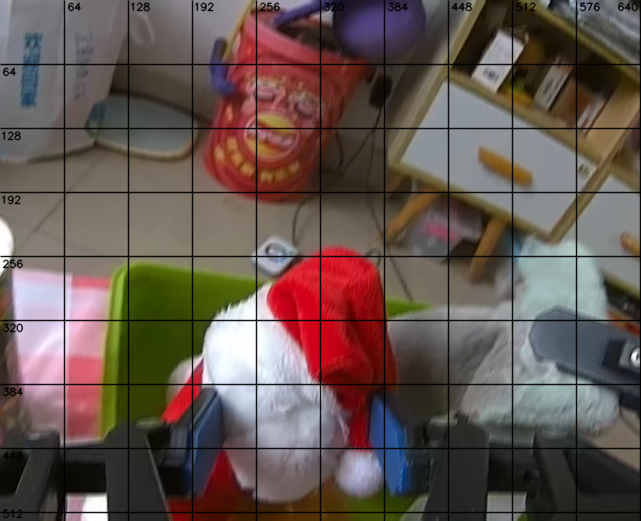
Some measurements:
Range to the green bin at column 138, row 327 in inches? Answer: ~11.5 in
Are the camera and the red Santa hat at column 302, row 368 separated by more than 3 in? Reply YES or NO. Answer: YES
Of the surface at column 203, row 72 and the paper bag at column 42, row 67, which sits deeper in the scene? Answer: The surface at column 203, row 72
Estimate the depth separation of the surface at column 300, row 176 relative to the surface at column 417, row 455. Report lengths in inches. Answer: ~37.7 in
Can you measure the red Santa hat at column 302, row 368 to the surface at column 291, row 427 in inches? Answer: ~0.7 in
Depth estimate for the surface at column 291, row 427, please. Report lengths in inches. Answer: ~5.3 in
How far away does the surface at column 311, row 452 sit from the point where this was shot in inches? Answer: ~5.3 in
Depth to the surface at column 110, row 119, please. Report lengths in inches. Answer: ~41.5 in
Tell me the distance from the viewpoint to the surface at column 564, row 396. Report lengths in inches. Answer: ~5.1 in
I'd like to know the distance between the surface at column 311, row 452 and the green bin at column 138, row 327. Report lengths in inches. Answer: ~7.5 in
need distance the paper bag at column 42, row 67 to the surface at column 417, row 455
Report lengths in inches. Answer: ~36.9 in
